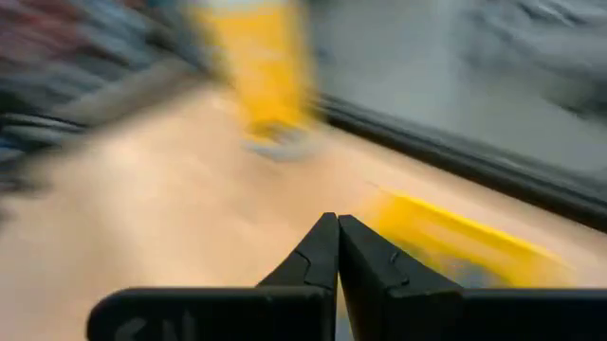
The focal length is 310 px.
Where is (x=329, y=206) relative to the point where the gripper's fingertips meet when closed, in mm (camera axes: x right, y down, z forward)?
(17, 19, 226)

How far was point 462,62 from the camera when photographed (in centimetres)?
49.4

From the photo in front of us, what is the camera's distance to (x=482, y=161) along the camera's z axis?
1.147 ft

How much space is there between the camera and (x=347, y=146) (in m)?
0.410

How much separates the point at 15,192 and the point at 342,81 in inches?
21.64

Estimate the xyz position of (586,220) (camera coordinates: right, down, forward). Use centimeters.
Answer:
(24.8, 4.2, 26.7)

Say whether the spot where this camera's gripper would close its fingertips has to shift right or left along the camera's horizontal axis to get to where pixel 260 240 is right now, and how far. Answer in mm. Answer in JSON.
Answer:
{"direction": "left", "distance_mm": 56}

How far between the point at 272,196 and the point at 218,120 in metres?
0.226

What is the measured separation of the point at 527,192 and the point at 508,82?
230 millimetres

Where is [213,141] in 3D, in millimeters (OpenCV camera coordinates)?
(-140, -48, 475)

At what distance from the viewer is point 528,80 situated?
1.448 ft

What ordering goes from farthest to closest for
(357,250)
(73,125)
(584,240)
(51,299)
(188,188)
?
(73,125)
(188,188)
(51,299)
(584,240)
(357,250)

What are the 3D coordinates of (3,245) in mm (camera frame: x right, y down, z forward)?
(-370, 90, 374)

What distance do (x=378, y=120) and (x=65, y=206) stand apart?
44.6 centimetres

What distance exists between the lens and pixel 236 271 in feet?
0.959

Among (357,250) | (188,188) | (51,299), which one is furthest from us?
(188,188)

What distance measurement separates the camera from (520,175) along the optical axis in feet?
1.037

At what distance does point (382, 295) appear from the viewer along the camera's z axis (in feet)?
0.193

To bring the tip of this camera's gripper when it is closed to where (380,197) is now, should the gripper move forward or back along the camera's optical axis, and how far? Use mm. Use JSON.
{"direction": "forward", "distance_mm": 223}

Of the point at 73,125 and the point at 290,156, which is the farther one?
the point at 73,125

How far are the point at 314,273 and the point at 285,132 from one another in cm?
35.2

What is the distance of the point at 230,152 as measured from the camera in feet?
1.460

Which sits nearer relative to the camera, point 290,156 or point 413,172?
point 413,172

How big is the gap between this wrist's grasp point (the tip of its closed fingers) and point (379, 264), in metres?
0.043

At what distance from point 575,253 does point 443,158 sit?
142 millimetres

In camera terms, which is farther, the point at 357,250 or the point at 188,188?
the point at 188,188

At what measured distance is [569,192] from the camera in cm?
29.2
